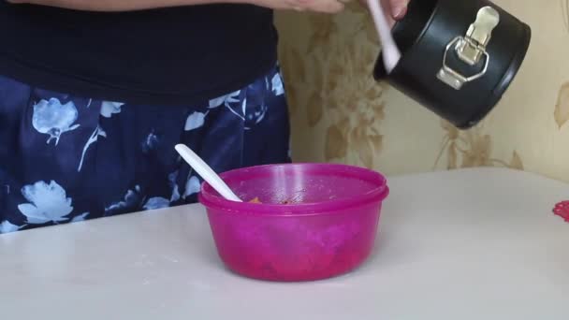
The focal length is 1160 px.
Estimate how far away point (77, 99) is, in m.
1.369
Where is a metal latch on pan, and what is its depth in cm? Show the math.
Location: (471, 48)
Edges: (449, 85), (493, 8)
Apparent size = √((493 − 449)² + (85 − 8)²) = 89 px
Physical size ≈ 9.4 cm
Distance = focal length × physical size / apparent size = 1160 × 9.4 / 89 = 122.5 cm
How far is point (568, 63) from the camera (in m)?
1.454
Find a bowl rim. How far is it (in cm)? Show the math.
Location: (299, 207)
Edges: (199, 199), (388, 188)
Apparent size = √((388 − 199)² + (199 − 188)²) = 189 px
Physical size ≈ 18.4 cm
Distance = focal length × physical size / apparent size = 1160 × 18.4 / 189 = 112.9 cm
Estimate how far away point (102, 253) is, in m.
1.240
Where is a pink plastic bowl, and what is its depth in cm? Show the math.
Location: (299, 224)
Edges: (212, 229), (379, 210)
Apparent size = √((379 − 212)² + (229 − 210)²) = 168 px
Physical size ≈ 16.3 cm
Distance = focal length × physical size / apparent size = 1160 × 16.3 / 168 = 112.5 cm
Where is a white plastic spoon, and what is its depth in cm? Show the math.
Location: (206, 172)
Edges: (177, 144), (241, 201)
Apparent size = √((241 − 177)² + (201 − 144)²) = 86 px
Physical size ≈ 8.8 cm
Distance = focal length × physical size / apparent size = 1160 × 8.8 / 86 = 118.7 cm
